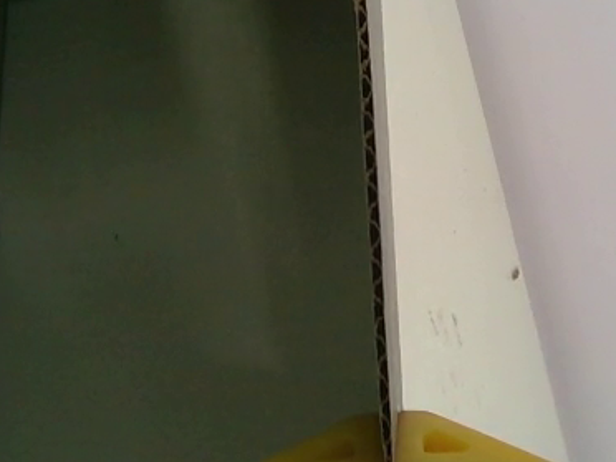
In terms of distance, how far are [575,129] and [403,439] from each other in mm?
393

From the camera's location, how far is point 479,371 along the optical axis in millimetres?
399

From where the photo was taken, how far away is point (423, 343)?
0.339m

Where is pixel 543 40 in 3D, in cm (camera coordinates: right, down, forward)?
(15.6, -12.6, 41.0)

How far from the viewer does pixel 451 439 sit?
81mm

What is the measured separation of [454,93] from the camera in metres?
0.414

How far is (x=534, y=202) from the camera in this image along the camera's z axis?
1.518 feet

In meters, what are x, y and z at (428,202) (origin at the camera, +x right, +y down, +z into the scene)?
(0.068, -0.016, 0.363)

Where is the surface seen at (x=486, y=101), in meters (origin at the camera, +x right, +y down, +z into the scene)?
(0.128, -0.093, 0.453)

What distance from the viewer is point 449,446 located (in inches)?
3.15

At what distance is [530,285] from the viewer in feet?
1.612

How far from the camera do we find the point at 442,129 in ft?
1.287

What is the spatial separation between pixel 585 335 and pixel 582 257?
6.4 cm

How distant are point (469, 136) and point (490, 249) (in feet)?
0.260

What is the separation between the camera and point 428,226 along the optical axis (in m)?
0.359
